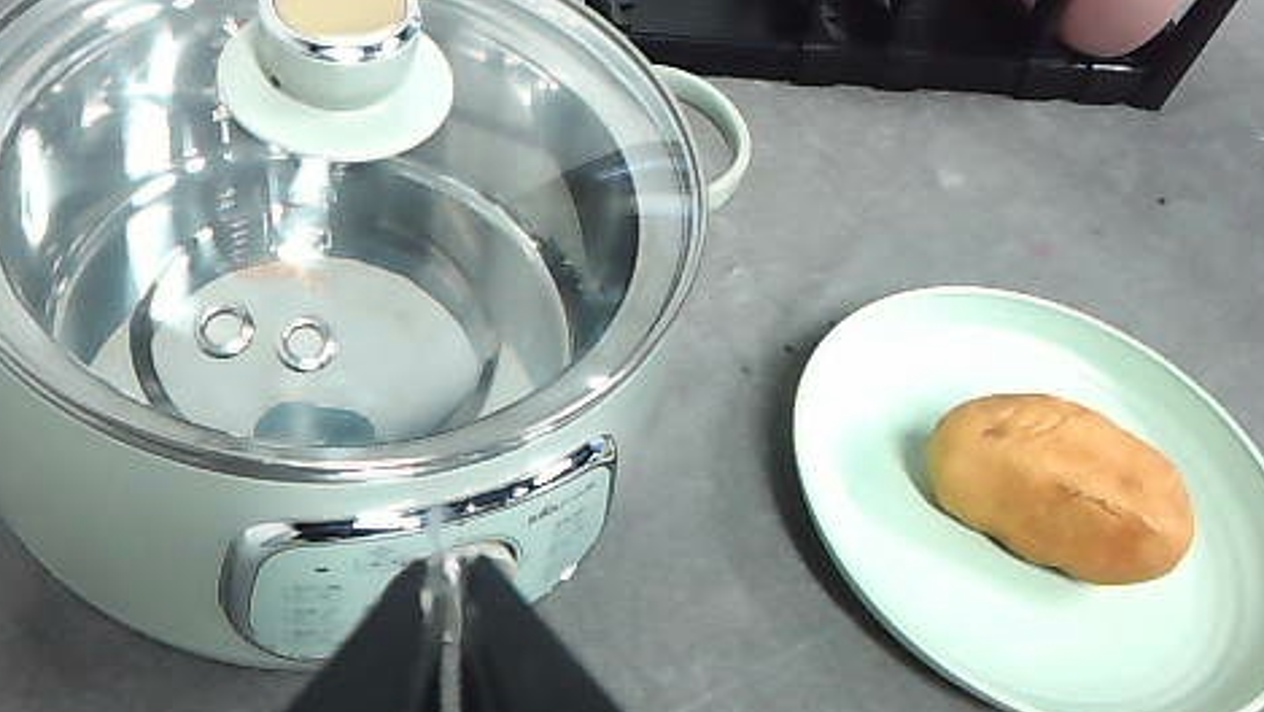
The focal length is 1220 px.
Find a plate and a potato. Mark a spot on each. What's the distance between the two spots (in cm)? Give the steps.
Plate: at (1176, 656), depth ≈ 46.0 cm
Potato: at (1038, 473), depth ≈ 45.7 cm
Offset across the image ≈ 8.7 cm
Depth offset = 46.0 - 45.7 = 0.3 cm
Distance = √(offset across the image² + depth offset²) = √(8.7² + 0.3²) = 8.7 cm
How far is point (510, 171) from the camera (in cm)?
49.2
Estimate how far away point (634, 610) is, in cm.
45.3
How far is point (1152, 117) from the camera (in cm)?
68.9
